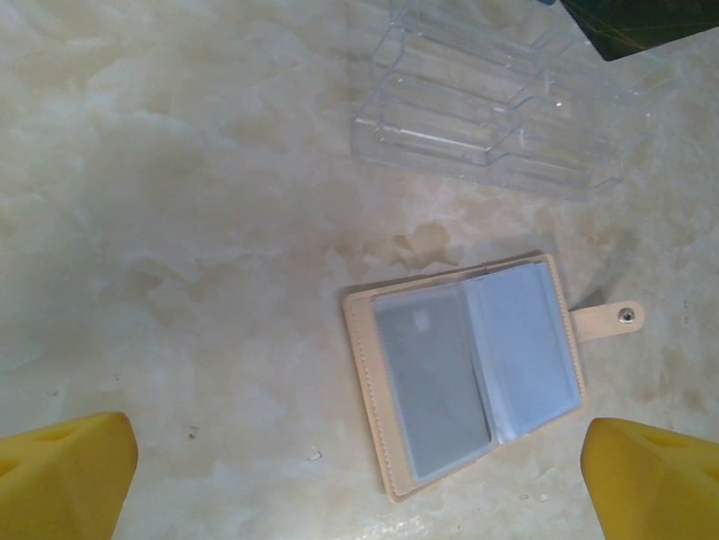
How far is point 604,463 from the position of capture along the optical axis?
0.087m

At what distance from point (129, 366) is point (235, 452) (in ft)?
0.189

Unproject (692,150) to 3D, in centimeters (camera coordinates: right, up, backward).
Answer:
(32.2, 11.6, -43.6)

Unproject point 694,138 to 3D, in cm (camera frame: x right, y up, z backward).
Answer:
(33.0, 13.0, -44.4)

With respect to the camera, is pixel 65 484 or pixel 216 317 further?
pixel 216 317

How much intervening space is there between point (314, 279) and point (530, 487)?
7.11 inches

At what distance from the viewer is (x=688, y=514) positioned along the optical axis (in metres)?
0.066

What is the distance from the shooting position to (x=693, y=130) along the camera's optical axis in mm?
446

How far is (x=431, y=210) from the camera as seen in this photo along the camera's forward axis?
0.269 metres

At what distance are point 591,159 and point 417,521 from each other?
0.960ft

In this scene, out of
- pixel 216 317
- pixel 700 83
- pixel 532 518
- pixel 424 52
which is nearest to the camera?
pixel 216 317

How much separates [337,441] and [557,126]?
0.919 feet

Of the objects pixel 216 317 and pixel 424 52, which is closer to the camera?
pixel 216 317

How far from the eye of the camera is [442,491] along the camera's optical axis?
9.32 inches

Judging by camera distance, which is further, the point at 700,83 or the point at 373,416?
the point at 700,83

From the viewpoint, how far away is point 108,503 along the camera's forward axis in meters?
0.085

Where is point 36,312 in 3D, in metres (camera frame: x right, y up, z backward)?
(-0.123, -0.016, -0.168)

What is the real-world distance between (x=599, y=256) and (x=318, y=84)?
24.0 centimetres

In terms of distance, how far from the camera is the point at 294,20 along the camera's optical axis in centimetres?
24.8

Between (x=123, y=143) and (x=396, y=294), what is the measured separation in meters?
0.149

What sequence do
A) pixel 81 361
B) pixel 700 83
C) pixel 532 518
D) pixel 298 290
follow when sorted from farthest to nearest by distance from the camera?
1. pixel 700 83
2. pixel 532 518
3. pixel 298 290
4. pixel 81 361

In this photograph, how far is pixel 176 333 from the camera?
19.1cm

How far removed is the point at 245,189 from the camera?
0.217m
